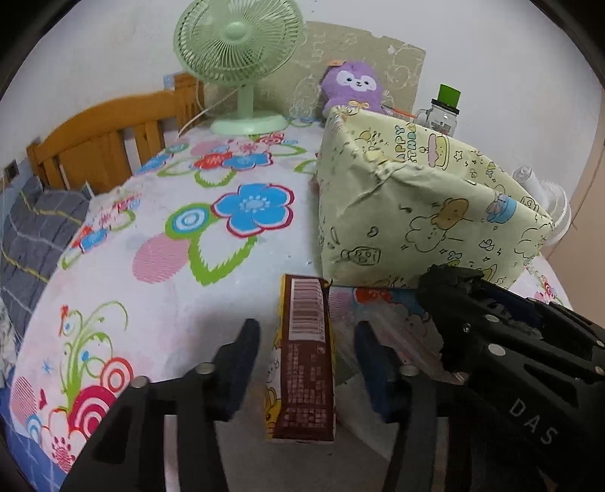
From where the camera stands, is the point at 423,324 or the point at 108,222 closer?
the point at 423,324

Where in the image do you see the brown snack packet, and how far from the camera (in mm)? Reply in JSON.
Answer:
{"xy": [306, 363], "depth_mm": 106}

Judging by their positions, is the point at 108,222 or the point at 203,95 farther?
the point at 203,95

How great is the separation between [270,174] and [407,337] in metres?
0.240

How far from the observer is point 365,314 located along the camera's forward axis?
0.507 ft

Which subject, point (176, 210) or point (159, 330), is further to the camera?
point (176, 210)

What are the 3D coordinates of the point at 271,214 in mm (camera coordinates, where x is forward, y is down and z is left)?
(220, -48, 32)

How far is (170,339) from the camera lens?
0.126 meters

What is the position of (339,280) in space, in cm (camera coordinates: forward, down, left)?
(15.9, 1.1, -2.4)

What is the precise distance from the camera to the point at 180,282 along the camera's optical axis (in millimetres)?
156

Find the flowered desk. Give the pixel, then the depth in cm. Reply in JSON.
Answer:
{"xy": [170, 303], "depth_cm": 14.4}

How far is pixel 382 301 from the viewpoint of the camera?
163 millimetres

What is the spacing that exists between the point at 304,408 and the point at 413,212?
0.110 meters

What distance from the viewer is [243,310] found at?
0.487ft

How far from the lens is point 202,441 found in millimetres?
42

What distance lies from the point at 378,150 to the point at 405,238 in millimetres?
147

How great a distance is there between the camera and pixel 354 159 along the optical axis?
0.098m

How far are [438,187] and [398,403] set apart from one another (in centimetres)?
9.7

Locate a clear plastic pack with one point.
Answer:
[397, 341]

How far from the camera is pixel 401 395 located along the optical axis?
0.066m
